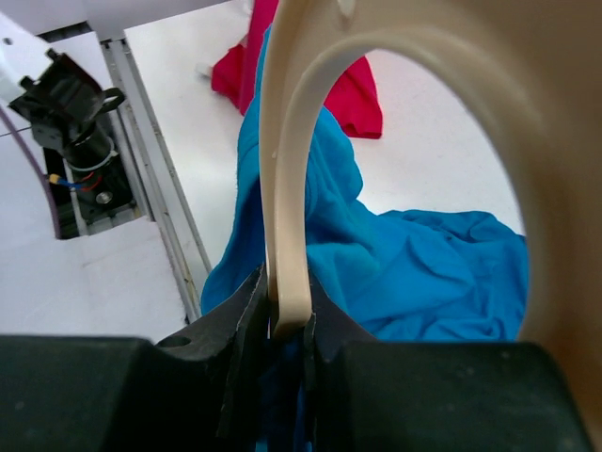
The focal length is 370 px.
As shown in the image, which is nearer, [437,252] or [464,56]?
[464,56]

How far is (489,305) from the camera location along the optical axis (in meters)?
0.395

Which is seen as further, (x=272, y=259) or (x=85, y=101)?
(x=85, y=101)

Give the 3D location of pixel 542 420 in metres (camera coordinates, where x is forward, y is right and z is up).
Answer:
(0.029, 0.020, -0.015)

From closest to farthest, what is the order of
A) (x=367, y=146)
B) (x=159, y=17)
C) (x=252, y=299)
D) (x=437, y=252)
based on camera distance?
(x=252, y=299) → (x=437, y=252) → (x=367, y=146) → (x=159, y=17)

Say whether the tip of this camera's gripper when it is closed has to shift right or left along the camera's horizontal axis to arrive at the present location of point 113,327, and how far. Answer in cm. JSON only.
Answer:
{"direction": "left", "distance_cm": 20.5}

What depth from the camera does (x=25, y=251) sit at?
458mm

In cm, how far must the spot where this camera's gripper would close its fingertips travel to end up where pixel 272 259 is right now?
3.0

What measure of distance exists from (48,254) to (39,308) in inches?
2.74

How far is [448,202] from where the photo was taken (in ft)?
1.591

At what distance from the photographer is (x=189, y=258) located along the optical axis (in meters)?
0.454

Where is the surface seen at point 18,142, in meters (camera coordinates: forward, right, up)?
(0.540, -0.420, 0.132)

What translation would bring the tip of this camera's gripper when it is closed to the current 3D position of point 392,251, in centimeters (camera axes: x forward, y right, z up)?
(25.2, 10.6, -0.5)

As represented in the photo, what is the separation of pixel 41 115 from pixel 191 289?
25.0cm

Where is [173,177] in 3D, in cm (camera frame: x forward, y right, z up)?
(51.8, -18.0, 7.6)

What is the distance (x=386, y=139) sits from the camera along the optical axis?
1.760ft

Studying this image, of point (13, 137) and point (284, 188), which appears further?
point (13, 137)

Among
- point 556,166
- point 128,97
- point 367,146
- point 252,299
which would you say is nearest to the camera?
point 556,166

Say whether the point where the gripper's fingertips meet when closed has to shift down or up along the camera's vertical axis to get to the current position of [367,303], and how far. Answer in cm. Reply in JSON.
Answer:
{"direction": "down", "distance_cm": 6.0}

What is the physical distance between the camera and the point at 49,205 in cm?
49.0

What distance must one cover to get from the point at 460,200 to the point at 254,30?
32.7 centimetres

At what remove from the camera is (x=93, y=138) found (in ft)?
1.516

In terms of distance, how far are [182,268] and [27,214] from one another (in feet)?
0.761

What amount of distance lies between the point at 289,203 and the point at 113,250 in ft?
1.342

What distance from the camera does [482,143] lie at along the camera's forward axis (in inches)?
20.94

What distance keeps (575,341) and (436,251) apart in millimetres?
366

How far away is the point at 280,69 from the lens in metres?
0.109
